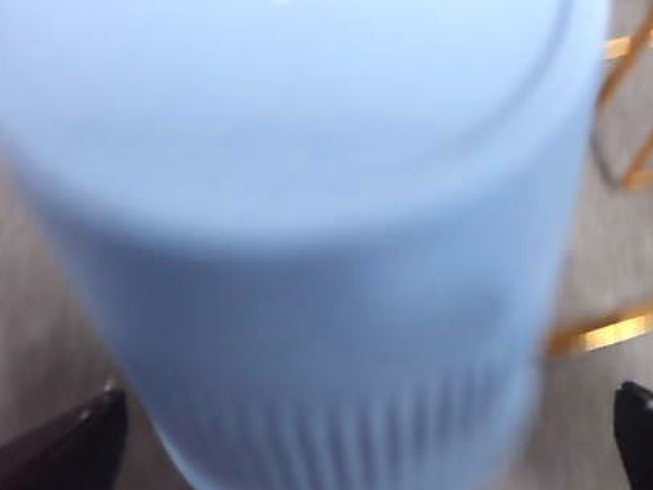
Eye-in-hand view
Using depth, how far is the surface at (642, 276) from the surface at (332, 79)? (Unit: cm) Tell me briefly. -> Close to 18.2 cm.
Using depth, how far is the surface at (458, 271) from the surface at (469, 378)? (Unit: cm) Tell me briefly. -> Close to 2.9 cm.
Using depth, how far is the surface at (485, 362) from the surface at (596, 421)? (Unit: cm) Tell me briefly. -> Close to 11.3 cm.
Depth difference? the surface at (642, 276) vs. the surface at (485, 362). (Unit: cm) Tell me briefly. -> 11.6 cm farther.
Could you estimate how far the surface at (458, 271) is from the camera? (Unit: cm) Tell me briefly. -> 8.0 cm, roughly.
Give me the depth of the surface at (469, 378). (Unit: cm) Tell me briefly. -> About 10.3 cm from the camera.
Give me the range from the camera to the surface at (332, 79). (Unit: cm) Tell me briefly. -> About 7.0 cm.
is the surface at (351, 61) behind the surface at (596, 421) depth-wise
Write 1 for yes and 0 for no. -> 0
